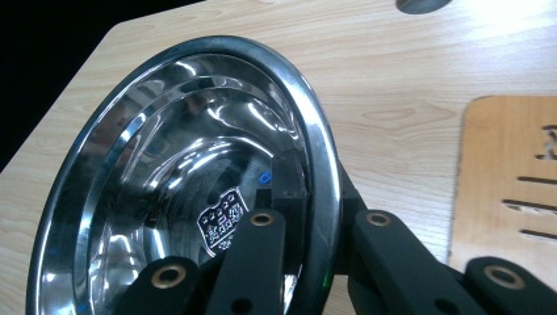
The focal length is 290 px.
**What distance separates point 428,151 from the camera? No need to be exact.**
I'd say 186 millimetres.

**What distance separates point 530,124 from the camera? No need to be exact.**
I'd say 168 millimetres.

**What distance separates point 507,196 from the camera? No need to be exact.**
I'd say 155 millimetres.

**What distance separates point 322,16 from the camera? No need to be exact.**
I'd say 305 millimetres.

**What distance separates point 528,80 from the camera? No need to be exact.**
I'd say 184 millimetres.

